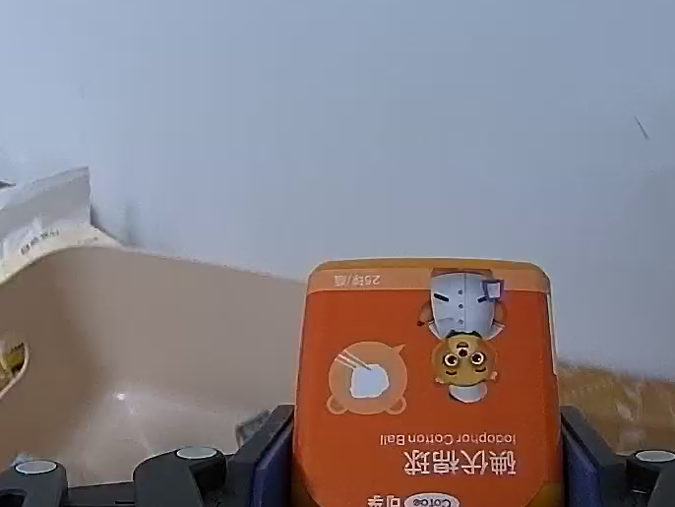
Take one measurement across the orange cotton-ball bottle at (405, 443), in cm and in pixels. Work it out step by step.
True size ≈ 4.2 cm
Edges: (291, 443), (562, 443)
Size in pixels = 562 − 291 = 271 px
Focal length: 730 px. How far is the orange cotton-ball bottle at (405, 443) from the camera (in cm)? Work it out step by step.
Depth = focal length × true size / size in pixels = 730 × 4.2 / 271 = 11.3 cm
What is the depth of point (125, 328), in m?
0.414
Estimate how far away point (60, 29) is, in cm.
49.3
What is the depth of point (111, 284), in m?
0.403
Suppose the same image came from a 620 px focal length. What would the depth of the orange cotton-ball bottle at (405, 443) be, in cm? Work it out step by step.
Depth = focal length × true size / size in pixels = 620 × 4.2 / 271 = 9.6 cm
